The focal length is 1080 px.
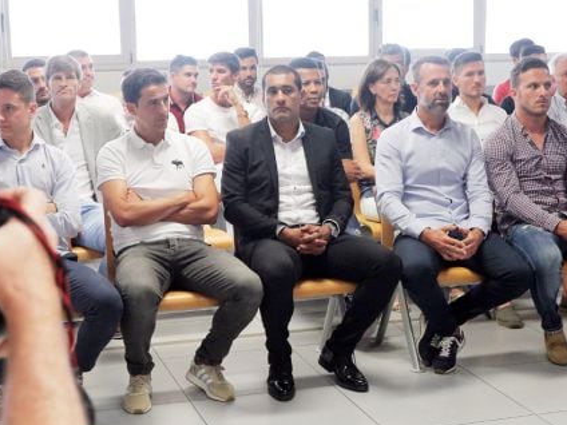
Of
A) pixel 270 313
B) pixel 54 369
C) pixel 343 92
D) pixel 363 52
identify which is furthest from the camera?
pixel 363 52

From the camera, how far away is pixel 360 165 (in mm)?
5629

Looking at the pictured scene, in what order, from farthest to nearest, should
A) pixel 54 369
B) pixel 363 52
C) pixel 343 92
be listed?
pixel 363 52 > pixel 343 92 > pixel 54 369

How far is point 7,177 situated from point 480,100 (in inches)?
101

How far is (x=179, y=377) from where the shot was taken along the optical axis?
4643mm

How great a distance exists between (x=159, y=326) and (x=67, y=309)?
4.54 m

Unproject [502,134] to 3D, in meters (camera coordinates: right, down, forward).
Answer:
(1.01, -0.36, 4.96)

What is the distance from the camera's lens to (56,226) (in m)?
4.43

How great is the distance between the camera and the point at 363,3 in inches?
483

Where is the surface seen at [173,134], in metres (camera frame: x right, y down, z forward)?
(-0.47, -0.33, 4.66)

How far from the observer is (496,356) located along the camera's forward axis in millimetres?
4861

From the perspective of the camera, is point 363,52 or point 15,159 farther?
point 363,52

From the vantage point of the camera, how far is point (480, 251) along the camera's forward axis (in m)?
4.70

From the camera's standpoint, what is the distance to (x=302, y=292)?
451 centimetres

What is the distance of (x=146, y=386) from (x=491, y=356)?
63.8 inches

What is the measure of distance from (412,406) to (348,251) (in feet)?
2.36

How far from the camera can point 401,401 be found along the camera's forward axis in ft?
14.0

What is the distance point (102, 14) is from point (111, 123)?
5556 millimetres

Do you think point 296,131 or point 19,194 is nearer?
point 19,194

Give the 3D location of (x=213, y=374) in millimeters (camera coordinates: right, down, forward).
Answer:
(-283, 659, 4347)

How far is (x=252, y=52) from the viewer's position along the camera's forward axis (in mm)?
8023

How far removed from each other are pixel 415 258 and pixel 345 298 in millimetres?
967
